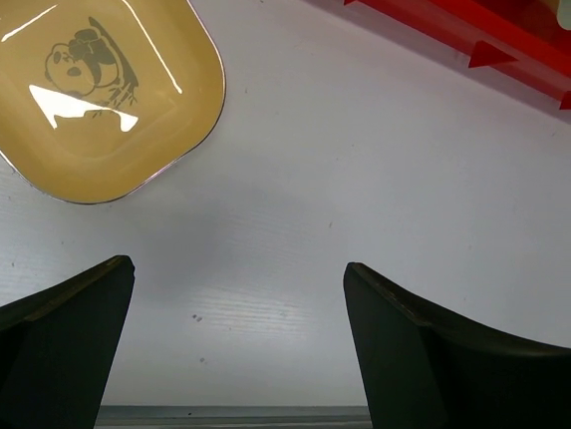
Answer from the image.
The left/right gap between the gripper fingers and the yellow plate at pixel (91,80) measures ten centimetres left.
For the fingers to line up with the red plastic bin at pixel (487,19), the hand should shift seventeen centimetres right.
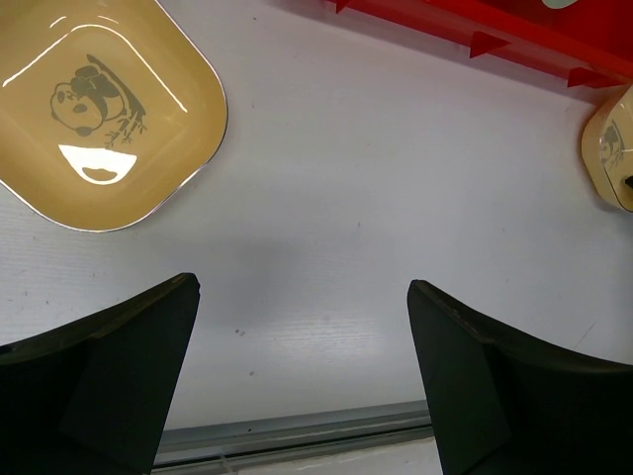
The left/right gap between the gripper fingers and the red plastic bin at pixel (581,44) measures twenty-three centimetres right.
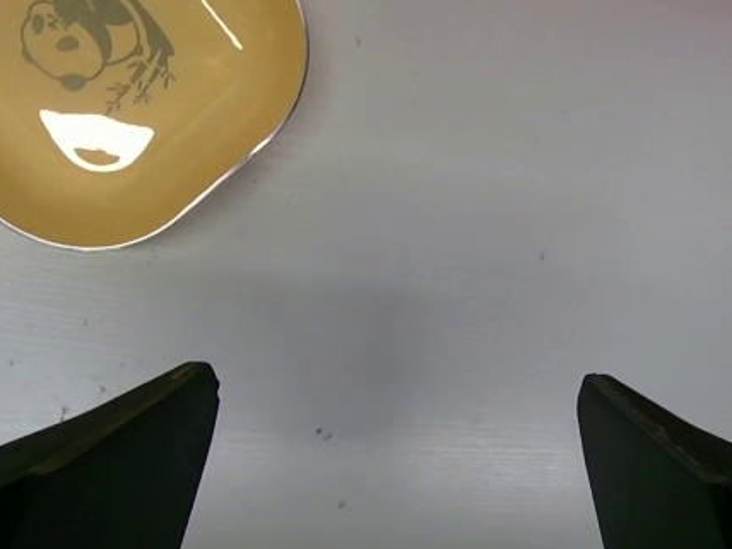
The left/right gap between the gripper fingers and the yellow plate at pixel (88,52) measures thirteen centimetres left.
